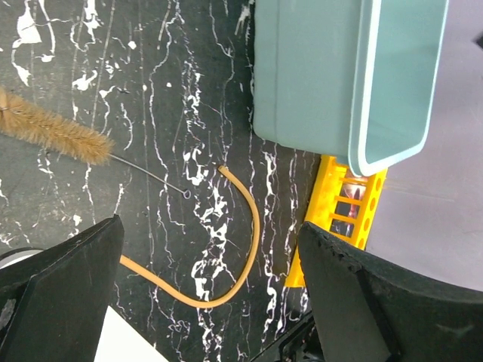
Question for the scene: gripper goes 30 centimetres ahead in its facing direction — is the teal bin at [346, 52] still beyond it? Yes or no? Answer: no
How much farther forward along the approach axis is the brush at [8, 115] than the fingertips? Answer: Around 9.4 centimetres to go.
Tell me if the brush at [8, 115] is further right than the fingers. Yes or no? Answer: no
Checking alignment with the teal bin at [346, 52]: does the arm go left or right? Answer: Looks like right.
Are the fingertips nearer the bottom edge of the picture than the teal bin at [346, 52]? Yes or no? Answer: Yes.
